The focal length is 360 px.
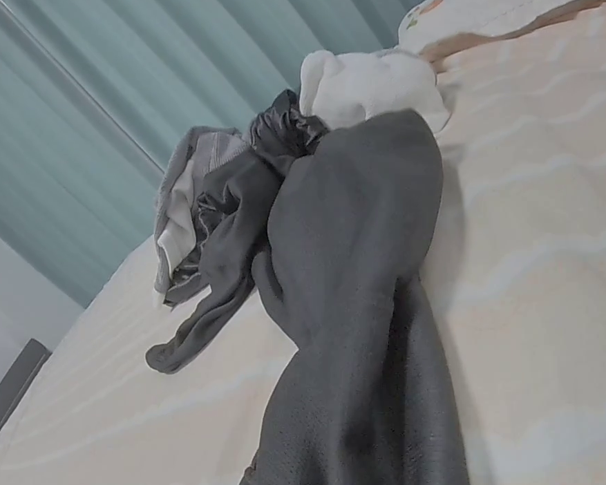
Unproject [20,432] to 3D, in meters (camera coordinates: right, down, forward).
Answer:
(-0.757, 0.435, 0.703)

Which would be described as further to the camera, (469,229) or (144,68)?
(144,68)

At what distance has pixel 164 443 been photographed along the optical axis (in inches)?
8.54

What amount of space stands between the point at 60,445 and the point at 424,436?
0.525 m

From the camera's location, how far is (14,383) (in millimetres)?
2082

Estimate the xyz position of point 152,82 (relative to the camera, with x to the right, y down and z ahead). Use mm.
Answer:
(-698, -781, 1647)

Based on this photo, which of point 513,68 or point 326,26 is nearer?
point 513,68

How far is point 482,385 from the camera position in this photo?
109 millimetres

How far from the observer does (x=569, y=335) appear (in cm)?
10.2

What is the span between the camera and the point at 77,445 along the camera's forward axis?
0.338 m

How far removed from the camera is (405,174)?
0.194 meters

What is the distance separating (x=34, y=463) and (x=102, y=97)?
1.787 meters

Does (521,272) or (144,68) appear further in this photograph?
(144,68)

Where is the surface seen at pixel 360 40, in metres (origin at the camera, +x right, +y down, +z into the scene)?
(0.215, -0.818, 1.404)

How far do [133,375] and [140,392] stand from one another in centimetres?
6.0

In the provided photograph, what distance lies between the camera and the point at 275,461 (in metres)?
0.095

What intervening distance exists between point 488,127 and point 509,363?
236 millimetres

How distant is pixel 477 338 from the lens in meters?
0.126

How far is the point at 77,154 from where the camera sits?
6.363ft

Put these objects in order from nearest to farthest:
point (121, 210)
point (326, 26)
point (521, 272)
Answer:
point (521, 272), point (326, 26), point (121, 210)

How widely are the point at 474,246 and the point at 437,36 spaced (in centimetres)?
47.7

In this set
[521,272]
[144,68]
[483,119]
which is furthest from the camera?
[144,68]

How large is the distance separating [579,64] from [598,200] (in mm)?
239
